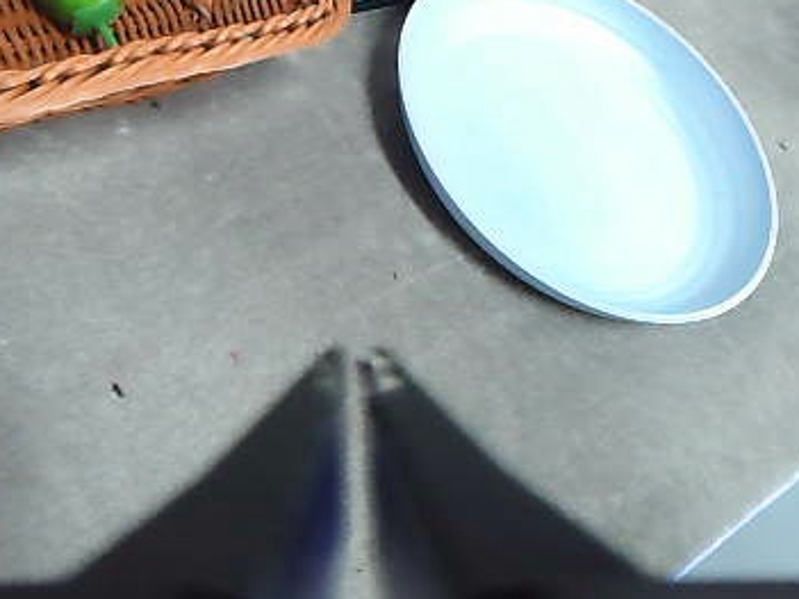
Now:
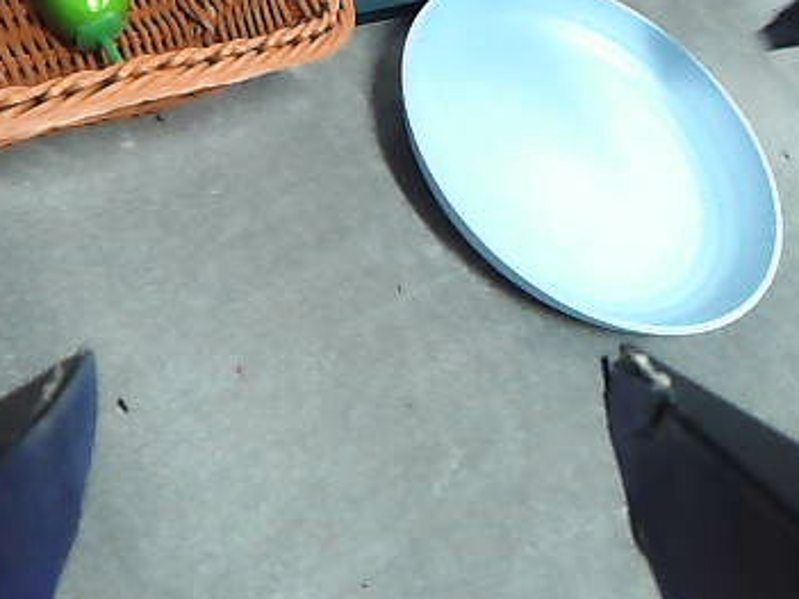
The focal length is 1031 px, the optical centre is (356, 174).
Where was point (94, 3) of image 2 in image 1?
out of view
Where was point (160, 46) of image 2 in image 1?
[156, 32]
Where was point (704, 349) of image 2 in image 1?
[699, 337]
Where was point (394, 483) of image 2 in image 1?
hidden
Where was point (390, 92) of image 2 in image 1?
[387, 80]
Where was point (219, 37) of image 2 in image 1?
[215, 23]
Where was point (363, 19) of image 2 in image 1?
[359, 6]
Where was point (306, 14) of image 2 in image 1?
[302, 1]
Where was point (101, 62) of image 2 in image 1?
[96, 47]
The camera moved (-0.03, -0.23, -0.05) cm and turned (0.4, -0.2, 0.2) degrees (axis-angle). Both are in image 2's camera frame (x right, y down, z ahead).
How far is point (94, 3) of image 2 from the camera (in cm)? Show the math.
In image 1: out of view, so can't triangulate
Estimated depth: about 37.6 cm
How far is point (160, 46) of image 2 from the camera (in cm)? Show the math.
In image 1: (156, 32)
Lens distortion: small
Without the rotation = (156, 32) rotated by (-0.4, 0.2, -0.2) degrees = (159, 40)
Shift in y = 40 - 46 = -6 px, too small to triangulate
Estimated depth: about 41.9 cm
